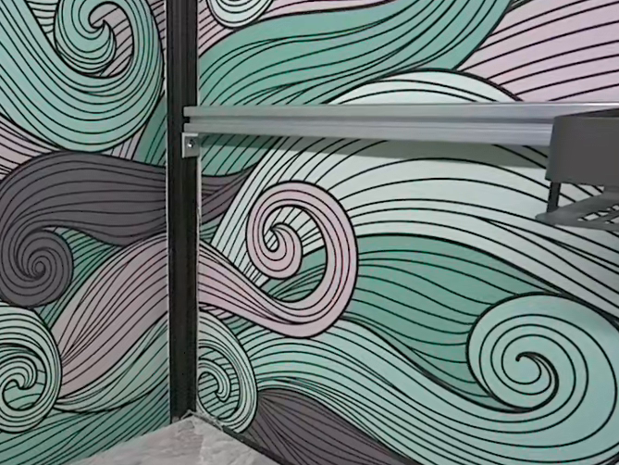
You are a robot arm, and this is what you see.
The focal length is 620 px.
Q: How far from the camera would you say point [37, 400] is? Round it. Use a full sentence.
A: From the look of it, point [37, 400] is 0.74 meters from the camera.
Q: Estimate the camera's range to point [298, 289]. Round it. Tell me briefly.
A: Point [298, 289] has a depth from the camera of 0.81 meters.
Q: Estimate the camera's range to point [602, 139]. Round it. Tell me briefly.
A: Looking through the camera, point [602, 139] is about 0.45 meters away.
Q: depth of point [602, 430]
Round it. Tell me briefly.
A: Point [602, 430] appears at a camera distance of 0.63 meters.
